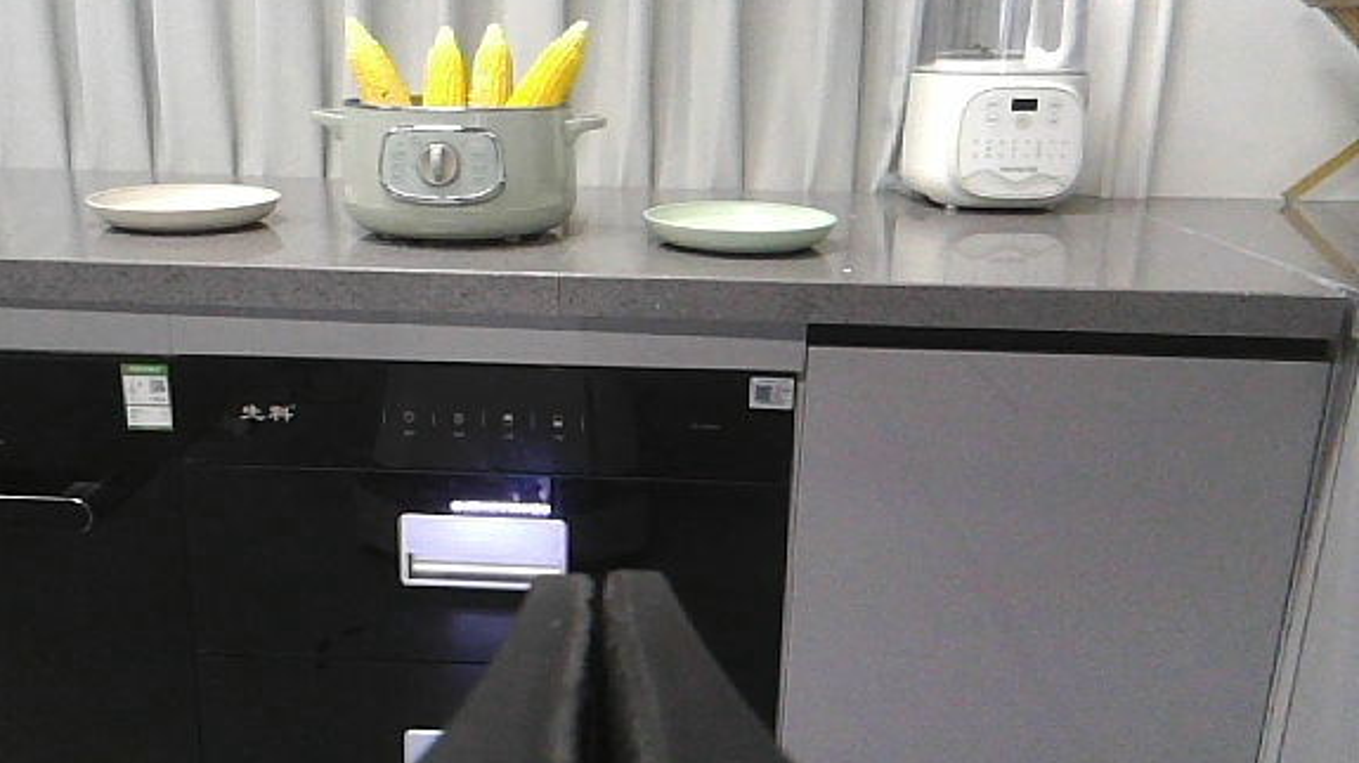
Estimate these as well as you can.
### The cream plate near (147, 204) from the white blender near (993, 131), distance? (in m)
0.98 meters

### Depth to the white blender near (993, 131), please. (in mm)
1401 millimeters

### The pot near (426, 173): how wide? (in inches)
5 inches

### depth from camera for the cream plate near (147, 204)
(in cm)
130 centimeters

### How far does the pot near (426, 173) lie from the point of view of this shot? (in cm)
111 centimeters

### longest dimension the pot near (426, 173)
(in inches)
9 inches

